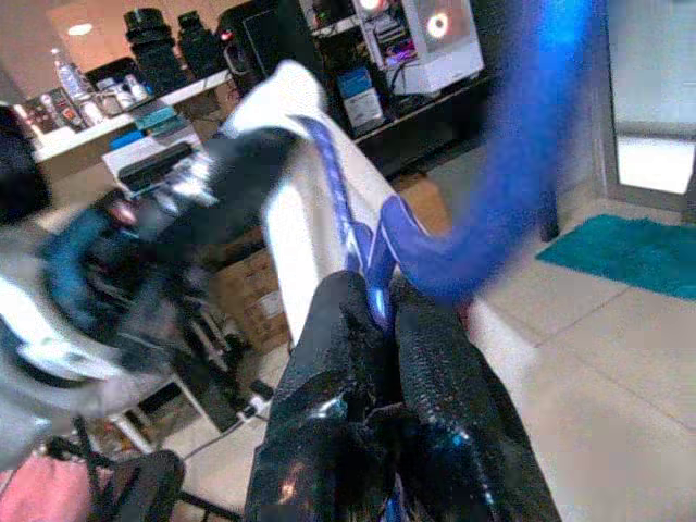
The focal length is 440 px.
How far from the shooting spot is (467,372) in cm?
6.3

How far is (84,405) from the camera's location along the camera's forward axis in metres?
0.181

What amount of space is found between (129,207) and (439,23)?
1.188m

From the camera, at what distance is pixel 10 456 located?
0.573 ft

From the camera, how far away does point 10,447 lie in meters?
0.172

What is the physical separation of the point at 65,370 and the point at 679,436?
3.577ft

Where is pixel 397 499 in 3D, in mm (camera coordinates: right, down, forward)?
(9, 42, 75)

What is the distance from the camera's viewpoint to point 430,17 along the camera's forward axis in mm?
1131

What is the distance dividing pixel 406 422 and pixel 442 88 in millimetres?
1264

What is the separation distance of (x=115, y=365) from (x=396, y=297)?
0.449ft

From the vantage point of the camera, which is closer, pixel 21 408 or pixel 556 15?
pixel 556 15

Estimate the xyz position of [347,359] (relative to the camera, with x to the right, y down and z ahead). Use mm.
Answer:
(0, 16, 64)

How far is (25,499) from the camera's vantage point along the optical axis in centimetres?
83.2

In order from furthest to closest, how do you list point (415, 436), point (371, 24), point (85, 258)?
point (371, 24) → point (85, 258) → point (415, 436)

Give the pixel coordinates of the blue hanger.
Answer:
[434,256]

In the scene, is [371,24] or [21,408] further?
[371,24]

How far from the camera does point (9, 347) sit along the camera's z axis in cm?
15.6

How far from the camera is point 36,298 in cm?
14.9
